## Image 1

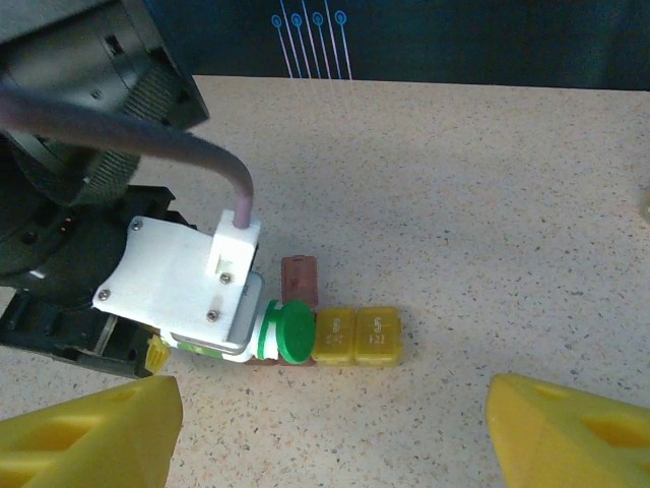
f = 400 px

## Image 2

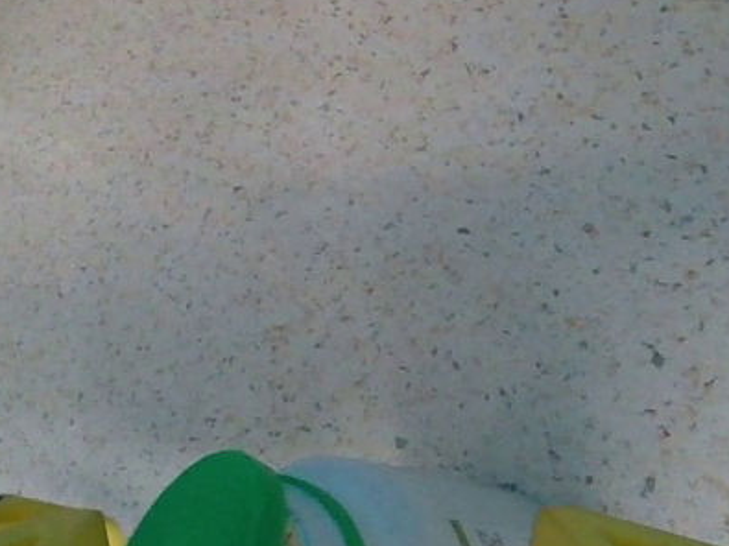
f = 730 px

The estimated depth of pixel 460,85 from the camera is 255 millimeters.
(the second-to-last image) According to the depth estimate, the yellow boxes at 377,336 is 265 millimeters from the camera.
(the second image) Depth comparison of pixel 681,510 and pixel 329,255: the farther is pixel 329,255.
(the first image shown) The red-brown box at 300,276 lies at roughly 302 millimeters from the camera.
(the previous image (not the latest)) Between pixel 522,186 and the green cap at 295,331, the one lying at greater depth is pixel 522,186.
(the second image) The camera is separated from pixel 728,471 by 176 millimeters.
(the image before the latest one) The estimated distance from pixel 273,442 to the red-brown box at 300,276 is 115 millimeters.
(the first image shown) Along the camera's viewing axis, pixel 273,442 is 257 millimeters out.
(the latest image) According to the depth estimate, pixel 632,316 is 199 millimeters from the camera.
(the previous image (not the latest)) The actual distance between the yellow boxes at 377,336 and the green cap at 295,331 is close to 59 millimeters.
